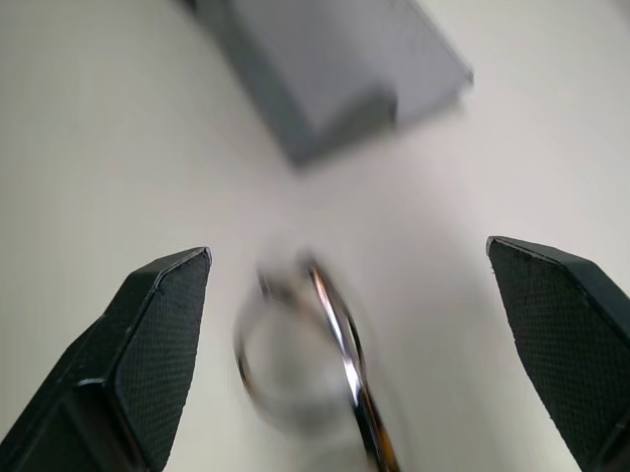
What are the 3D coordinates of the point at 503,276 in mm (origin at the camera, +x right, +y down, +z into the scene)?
(45, 10, 95)

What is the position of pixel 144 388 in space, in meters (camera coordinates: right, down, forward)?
(-0.028, 0.025, 0.064)

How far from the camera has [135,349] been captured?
0.062m

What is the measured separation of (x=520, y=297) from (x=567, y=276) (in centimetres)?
1.7

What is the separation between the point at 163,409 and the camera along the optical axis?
7.0 centimetres

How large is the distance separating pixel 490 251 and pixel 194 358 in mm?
76

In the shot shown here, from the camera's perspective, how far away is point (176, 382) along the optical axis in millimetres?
76

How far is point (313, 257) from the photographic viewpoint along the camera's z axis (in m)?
0.163

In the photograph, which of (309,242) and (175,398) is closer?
(175,398)

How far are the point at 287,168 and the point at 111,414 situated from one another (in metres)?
0.138

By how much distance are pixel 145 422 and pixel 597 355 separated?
0.074 metres

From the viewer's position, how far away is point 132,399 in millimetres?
61

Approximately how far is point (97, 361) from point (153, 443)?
0.019m

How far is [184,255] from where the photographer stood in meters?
0.088

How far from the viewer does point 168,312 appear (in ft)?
0.243

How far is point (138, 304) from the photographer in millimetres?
66

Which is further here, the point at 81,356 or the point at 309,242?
the point at 309,242

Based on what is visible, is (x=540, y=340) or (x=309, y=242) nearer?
(x=540, y=340)

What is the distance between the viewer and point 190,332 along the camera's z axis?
8.5 centimetres

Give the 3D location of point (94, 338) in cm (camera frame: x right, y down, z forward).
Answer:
(-3.5, 1.6, 6.2)

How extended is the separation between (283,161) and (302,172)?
0.034 ft
